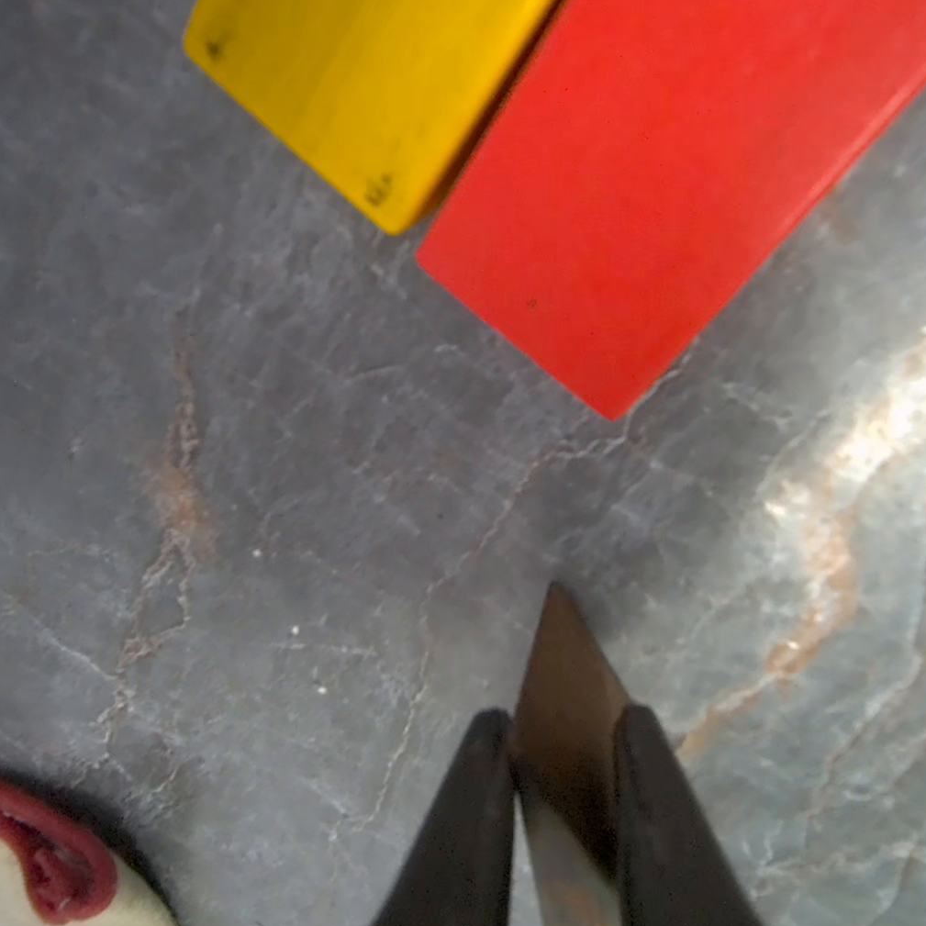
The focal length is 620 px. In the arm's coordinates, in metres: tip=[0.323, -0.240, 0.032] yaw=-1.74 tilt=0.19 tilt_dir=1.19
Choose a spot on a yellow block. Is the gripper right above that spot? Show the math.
Yellow block: pixel (397, 14)
Going straight down, the gripper lands at: (550, 744)
Offset right in the image ≈ -0.015 m
Offset up in the image ≈ 0.092 m
Image right, in the arm's axes = (cos(yaw), sin(yaw)) = (cos(-1.74), sin(-1.74)) = (-0.168, -0.986)
Image up, in the arm's axes = (-sin(yaw), cos(yaw)) = (0.986, -0.168)
Move = offset right × image right + offset up × image up = -0.015 × (-0.168, -0.986) + 0.092 × (0.986, -0.168) = (0.093, -0.001) m
Target = tip + move = (0.323, -0.240) + (0.093, -0.001) = (0.416, -0.241) m
Length of the move = √(0.093² + (-0.001)²) = 0.093 m
Lined up (within 0.02 m)? 0.093 ≥ 0.02, so no
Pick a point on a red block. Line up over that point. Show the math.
Red block: pixel (737, 119)
Going straight down, the gripper lands at: (550, 744)
Offset right in the image ≈ 0.018 m
Offset up in the image ≈ 0.083 m
Image right, in the arm's axes = (cos(yaw), sin(yaw)) = (cos(-1.74), sin(-1.74)) = (-0.168, -0.986)
Image up, in the arm's axes = (-sin(yaw), cos(yaw)) = (0.986, -0.168)
Move = offset right × image right + offset up × image up = 0.018 × (-0.168, -0.986) + 0.083 × (0.986, -0.168) = (0.079, -0.032) m
Target = tip + move = (0.323, -0.240) + (0.079, -0.032) = (0.402, -0.272) m
Length of the move = √(0.079² + (-0.032)²) = 0.085 m
Lined up before moving (within 0.02 m)? 0.085 ≥ 0.02, so no
